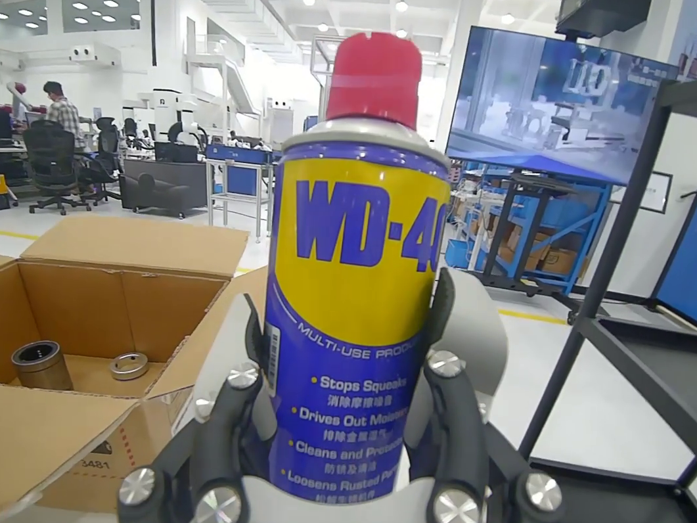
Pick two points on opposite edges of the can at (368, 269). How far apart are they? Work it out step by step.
Actual size: about 5.2 cm
Edge pixels: (269, 262), (435, 275)
Size in pixels = sqrt((435 - 269)^2 + (275 - 262)^2) = 167 px
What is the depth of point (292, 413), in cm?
9.9
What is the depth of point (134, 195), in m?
3.730
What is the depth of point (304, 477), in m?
0.103
